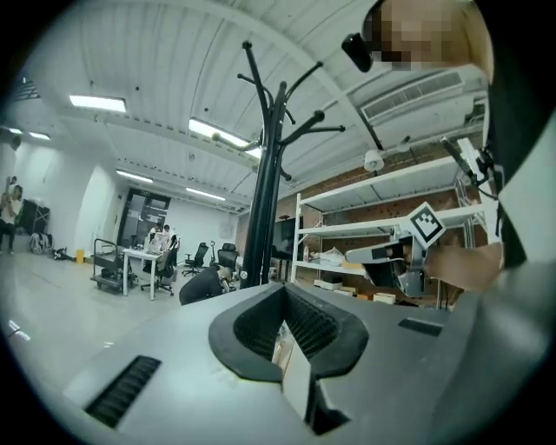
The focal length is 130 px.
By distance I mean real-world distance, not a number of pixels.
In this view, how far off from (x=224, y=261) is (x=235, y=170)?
2.26 metres

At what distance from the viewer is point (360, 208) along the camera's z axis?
1.74 m

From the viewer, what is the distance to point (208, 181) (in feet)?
11.77

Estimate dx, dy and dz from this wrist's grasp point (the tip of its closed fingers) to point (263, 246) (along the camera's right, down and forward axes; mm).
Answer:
(-35, -11, 102)

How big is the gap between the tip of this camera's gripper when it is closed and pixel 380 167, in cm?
163.8

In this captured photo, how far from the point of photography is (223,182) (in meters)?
3.68

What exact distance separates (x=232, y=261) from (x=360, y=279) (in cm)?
277.4

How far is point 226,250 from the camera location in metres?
3.12

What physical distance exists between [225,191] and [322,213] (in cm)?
332.9

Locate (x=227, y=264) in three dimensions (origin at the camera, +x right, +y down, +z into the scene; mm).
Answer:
(-1305, 1091, 3014)

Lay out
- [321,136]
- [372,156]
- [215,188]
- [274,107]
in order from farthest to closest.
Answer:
[215,188]
[321,136]
[372,156]
[274,107]

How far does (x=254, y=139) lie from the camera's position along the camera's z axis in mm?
2017

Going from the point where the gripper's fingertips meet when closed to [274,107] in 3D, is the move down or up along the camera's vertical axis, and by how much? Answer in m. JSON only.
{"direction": "up", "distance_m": 0.359}

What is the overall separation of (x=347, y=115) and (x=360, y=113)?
23.0cm

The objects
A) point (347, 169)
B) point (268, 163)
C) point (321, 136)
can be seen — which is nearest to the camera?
point (268, 163)

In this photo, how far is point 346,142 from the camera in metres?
1.83

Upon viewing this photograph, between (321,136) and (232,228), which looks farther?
(232,228)

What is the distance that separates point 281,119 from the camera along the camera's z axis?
0.28 m

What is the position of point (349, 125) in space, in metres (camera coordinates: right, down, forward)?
(1.004, -1.373, 1.509)

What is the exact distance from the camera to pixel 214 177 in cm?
338.7

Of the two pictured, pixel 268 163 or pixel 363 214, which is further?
pixel 363 214

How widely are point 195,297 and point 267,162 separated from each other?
2027 millimetres

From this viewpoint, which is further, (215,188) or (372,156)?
(215,188)

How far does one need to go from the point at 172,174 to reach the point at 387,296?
531.4cm

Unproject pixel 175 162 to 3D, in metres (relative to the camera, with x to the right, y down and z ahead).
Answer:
(-2.626, -1.469, 2.595)

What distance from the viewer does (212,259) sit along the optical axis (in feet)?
12.10

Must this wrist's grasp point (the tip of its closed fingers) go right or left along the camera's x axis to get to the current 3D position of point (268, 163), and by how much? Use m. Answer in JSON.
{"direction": "left", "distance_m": 0.029}
